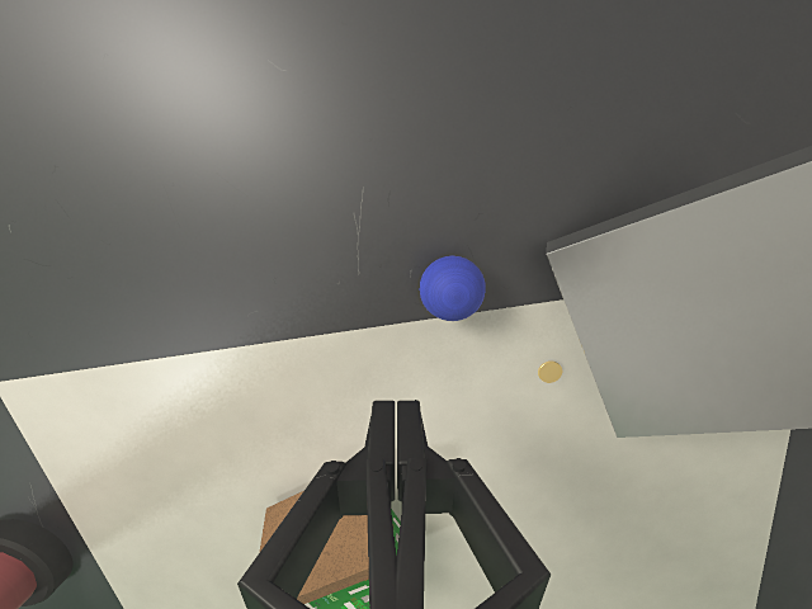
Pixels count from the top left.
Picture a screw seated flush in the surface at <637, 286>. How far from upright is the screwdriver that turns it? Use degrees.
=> approximately 24°
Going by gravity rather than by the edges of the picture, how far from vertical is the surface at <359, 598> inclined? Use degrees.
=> approximately 90°
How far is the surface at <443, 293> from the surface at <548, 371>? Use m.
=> approximately 0.12 meters
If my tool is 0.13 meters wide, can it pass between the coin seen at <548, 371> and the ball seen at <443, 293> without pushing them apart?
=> no
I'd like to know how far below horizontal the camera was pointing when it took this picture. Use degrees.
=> approximately 74°
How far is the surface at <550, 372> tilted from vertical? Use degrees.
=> approximately 90°
